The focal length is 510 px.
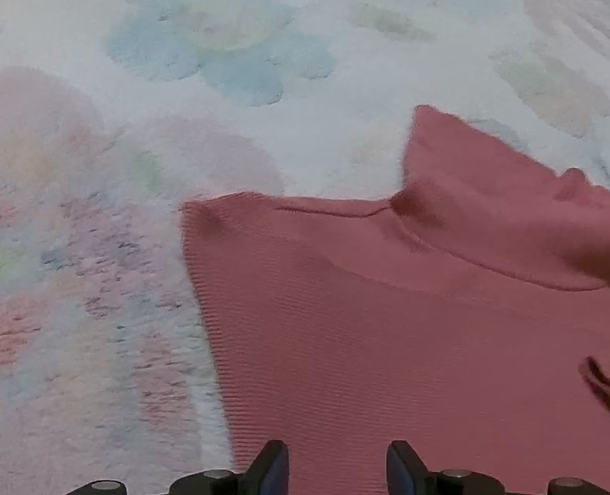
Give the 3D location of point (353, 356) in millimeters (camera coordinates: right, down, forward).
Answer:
(20, 44, 205)

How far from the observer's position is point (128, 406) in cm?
16.6

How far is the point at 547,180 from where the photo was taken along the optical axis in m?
0.31

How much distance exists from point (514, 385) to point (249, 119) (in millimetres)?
194

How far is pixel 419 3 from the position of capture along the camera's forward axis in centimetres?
42.6

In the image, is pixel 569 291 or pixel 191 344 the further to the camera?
pixel 569 291

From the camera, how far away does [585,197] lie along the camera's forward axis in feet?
1.00

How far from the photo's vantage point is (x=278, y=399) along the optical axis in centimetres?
18.2

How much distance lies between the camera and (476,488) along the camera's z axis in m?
0.09

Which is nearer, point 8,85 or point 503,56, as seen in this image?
point 8,85

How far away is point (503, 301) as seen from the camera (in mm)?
251

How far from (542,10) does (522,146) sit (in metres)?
0.34

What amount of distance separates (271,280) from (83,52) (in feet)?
0.60

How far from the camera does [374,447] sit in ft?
0.60

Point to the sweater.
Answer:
[404, 339]

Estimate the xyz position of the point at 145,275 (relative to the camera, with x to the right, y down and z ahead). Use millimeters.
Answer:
(-63, 10, 196)

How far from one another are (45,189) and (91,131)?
41 mm

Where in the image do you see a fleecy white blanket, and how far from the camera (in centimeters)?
[60, 77], 23.9 centimeters

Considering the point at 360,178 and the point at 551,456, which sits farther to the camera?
the point at 360,178
